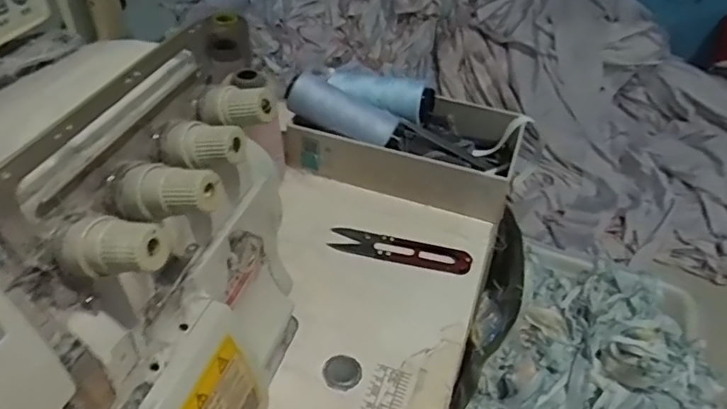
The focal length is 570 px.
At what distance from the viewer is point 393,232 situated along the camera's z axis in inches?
19.72

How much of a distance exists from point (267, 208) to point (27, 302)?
20.5 cm

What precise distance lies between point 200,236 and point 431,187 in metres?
0.266

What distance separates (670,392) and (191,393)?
739 millimetres

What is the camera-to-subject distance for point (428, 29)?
2.052 metres

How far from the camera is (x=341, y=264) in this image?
474mm

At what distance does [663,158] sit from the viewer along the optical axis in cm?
201.6

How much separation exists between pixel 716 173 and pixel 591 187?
512mm

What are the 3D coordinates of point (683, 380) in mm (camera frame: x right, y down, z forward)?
(459, 253, 822)

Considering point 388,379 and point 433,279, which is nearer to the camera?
point 388,379

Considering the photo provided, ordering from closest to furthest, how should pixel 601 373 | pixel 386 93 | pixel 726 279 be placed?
pixel 386 93, pixel 601 373, pixel 726 279

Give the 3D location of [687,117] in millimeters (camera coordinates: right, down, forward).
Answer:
(1252, -338, 2212)

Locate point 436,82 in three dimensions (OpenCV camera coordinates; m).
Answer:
(0.263, -0.442, 2.071)

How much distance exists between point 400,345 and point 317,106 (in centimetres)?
22.1

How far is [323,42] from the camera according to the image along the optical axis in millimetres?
2143

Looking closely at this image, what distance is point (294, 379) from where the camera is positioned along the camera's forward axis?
384mm

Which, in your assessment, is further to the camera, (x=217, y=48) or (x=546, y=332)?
(x=546, y=332)

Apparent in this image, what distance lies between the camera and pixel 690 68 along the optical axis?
8.041ft

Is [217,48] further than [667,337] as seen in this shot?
No

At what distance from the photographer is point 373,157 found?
1.694 feet

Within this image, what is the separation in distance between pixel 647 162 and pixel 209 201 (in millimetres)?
2072

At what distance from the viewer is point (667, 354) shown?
2.646 ft

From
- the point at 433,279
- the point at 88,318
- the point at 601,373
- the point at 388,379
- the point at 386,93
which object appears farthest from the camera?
the point at 601,373
